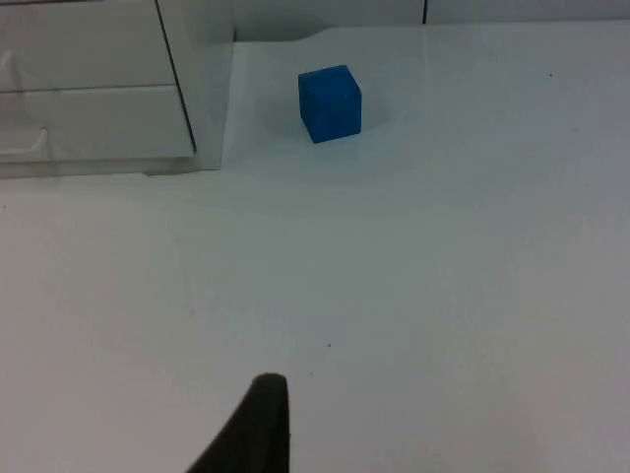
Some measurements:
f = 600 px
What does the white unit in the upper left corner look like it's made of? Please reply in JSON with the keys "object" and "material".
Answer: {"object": "white drawer-like unit", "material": "possibly painted wood or plastic, hard to tell"}
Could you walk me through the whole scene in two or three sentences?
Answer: A blue cube sits by itself toward the back of a broad, pale, mostly empty surface. At the upper left there is a white unit that looks like a set of drawers with handles. A dark shape, probably part of the gripper, pokes in from the bottom edge.
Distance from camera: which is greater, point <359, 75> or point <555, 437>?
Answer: Point <359, 75>
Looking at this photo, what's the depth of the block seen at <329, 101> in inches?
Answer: 22.0 inches
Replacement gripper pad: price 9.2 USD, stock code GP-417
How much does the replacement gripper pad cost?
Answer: The replacement gripper pad costs 9.2 USD.
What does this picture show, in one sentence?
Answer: It shows a pale, nearly bare surface with a small blue cube near the back, a white drawer-like unit on the left and a dark gripper part at the bottom.
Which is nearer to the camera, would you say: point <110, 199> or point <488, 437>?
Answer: Point <488, 437>
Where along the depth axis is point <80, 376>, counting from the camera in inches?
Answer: 17.2 inches
